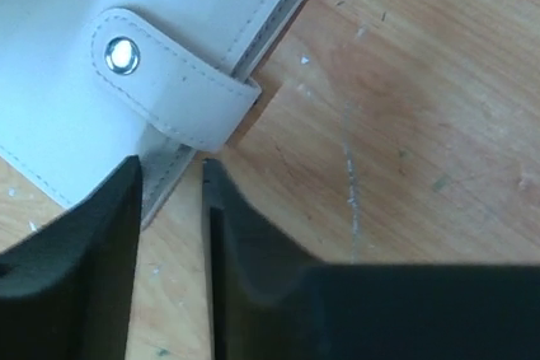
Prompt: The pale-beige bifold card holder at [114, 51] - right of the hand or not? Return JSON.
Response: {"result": false}

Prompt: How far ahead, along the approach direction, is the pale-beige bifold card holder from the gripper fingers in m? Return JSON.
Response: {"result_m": 0.028}

